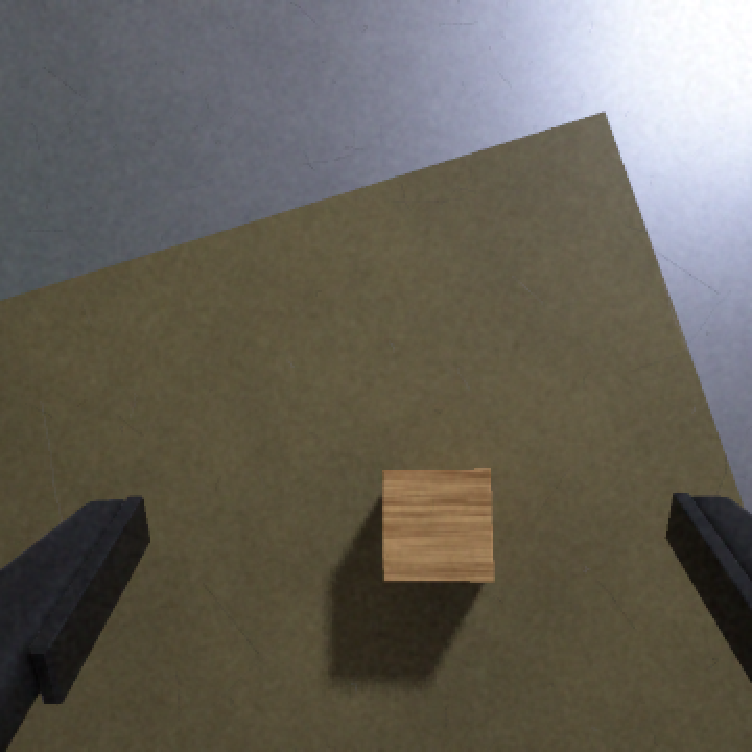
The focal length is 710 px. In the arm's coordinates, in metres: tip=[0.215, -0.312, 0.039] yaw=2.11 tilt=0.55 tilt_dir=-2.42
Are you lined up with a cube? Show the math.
Cube: at (437, 525)
Where the gripper would land: (441, 498)
Gap right in the picture ≈ -0.001 m
Gap up in the picture ≈ -0.008 m
Picture right, in the arm's axes = (cos(yaw), sin(yaw)) = (cos(2.11), sin(2.11)) = (-0.513, 0.858)
Picture up, in the arm's axes = (-sin(yaw), cos(yaw)) = (-0.858, -0.513)
Move = gap right × picture right + gap up × picture up = -0.001 × (-0.513, 0.858) + (-0.008) × (-0.858, -0.513) = (0.007, 0.003) m
Target = tip + move = (0.215, -0.312) + (0.007, 0.003) = (0.222, -0.309) m
Distance to move = √(0.007² + 0.003²) = 0.008 m
Lined up (within 0.02 m)? 0.008 < 0.02, so yes
